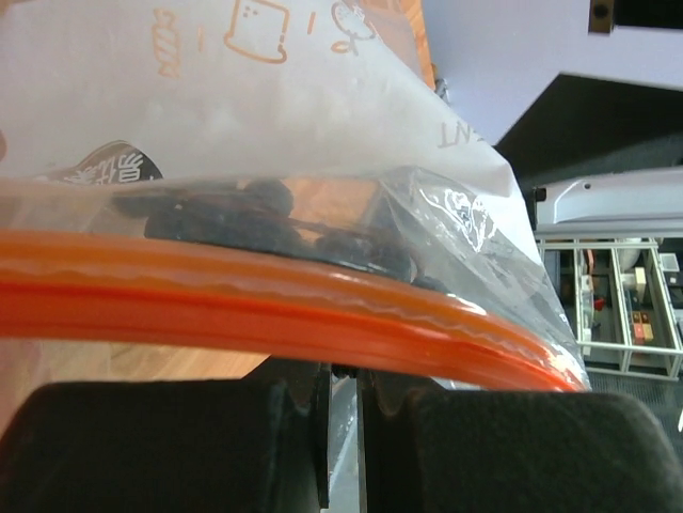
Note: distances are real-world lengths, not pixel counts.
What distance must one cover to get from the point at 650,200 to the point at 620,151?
0.867 ft

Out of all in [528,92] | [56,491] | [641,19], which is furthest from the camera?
[528,92]

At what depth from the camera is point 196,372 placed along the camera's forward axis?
0.214m

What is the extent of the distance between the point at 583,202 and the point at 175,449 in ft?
1.370

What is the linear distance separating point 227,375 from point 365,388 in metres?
0.176

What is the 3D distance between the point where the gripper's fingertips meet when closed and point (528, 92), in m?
0.655

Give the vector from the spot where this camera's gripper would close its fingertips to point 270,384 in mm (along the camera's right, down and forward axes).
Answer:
(-6, -8, -114)

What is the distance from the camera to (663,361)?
3890mm

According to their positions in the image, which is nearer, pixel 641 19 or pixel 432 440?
pixel 432 440

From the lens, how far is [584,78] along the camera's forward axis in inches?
6.91

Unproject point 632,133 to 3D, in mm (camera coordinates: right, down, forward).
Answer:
(104, -47, 151)

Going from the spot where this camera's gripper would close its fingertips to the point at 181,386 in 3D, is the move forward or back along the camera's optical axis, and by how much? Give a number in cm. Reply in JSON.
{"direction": "back", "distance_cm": 11.5}

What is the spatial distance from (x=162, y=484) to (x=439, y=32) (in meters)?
0.738

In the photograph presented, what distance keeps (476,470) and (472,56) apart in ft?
2.406

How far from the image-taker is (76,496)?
0.029 m

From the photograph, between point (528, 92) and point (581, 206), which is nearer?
point (581, 206)

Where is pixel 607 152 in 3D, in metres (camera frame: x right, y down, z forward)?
(0.095, -0.039, 0.151)

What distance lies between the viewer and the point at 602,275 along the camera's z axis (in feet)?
15.041

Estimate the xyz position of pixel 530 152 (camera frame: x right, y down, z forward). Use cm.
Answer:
(7.2, -4.3, 16.3)

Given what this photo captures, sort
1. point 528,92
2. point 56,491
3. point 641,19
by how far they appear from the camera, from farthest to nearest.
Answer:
point 528,92, point 641,19, point 56,491

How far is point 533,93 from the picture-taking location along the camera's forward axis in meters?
0.661

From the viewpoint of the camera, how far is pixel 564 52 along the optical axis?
60.9cm

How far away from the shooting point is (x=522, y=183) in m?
0.159

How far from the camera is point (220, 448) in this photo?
3.1 cm

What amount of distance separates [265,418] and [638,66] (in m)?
0.756

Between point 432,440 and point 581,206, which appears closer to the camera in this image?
point 432,440

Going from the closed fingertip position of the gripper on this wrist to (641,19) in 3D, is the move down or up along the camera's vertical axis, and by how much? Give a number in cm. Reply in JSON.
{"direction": "up", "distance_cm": 11.5}
